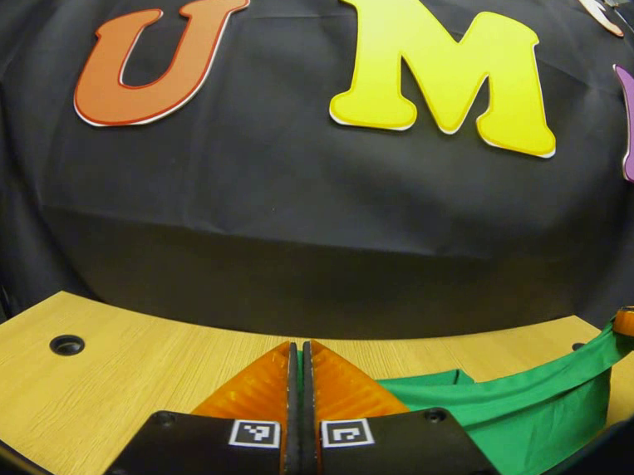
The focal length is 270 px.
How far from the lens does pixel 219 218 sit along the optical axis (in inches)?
11.98

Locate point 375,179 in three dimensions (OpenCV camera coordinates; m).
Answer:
(0.073, -0.080, 0.314)

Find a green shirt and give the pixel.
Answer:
(520,416)

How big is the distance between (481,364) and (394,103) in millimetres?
460

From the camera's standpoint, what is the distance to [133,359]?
10.21 inches

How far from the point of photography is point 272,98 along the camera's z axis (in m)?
0.289

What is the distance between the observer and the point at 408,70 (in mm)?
289

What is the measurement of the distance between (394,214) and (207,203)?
231 millimetres

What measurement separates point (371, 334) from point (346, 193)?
0.761 ft

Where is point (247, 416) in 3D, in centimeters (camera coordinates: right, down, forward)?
(-2.2, 6.9, 6.9)

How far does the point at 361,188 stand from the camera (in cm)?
31.4

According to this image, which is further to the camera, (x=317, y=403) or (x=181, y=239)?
(x=181, y=239)

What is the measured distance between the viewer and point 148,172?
11.26 inches

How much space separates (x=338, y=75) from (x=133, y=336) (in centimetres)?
51.5

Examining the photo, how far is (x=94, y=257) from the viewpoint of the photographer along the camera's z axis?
0.304 m

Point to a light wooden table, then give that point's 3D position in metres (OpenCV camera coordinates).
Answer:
(122, 379), at (-0.233, 0.203, 0.217)

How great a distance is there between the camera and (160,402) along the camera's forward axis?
8.07 inches

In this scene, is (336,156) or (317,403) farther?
(336,156)
